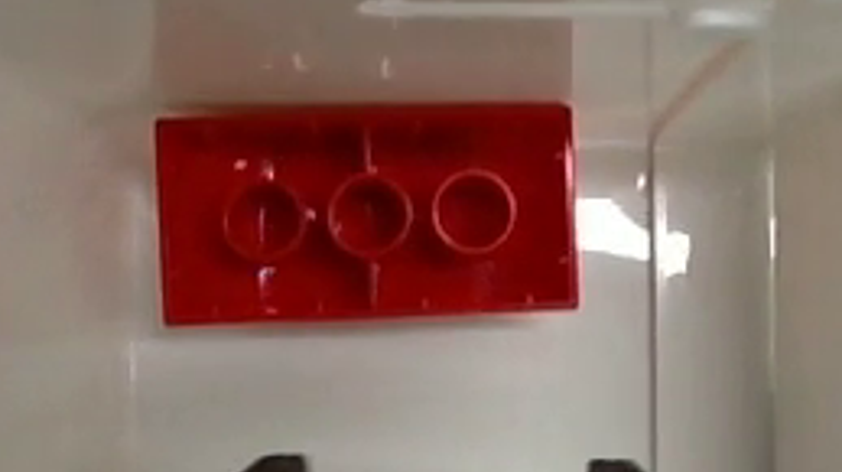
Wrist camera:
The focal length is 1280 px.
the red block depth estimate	7.6 in
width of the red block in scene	1.2 in
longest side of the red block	2.5 in
